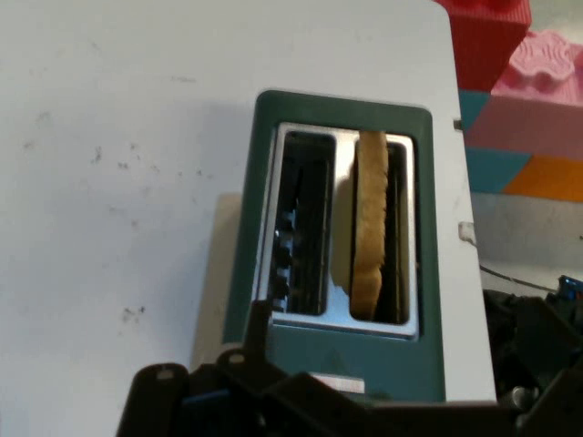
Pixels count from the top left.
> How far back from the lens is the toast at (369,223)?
28.6 cm.
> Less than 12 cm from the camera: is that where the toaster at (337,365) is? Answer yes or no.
No.
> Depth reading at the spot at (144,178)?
52.4 cm.
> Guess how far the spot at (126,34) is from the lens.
61.0 cm.
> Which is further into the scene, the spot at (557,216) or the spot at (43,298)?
The spot at (557,216).
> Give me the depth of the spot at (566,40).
99.0 cm.
